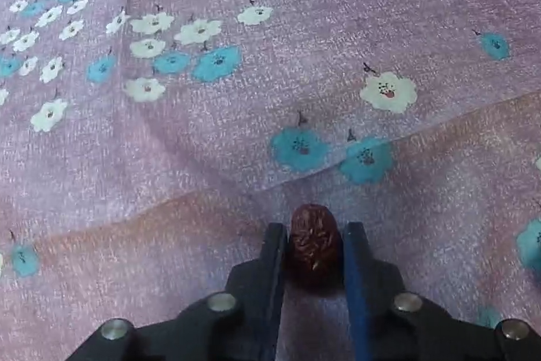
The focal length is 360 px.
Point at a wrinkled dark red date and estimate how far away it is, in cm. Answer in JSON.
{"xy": [313, 255], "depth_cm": 11.3}
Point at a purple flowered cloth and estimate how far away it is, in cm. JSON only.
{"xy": [91, 130], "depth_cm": 15.1}
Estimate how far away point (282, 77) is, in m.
0.17
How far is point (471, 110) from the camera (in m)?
0.16
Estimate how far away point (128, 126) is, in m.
0.15
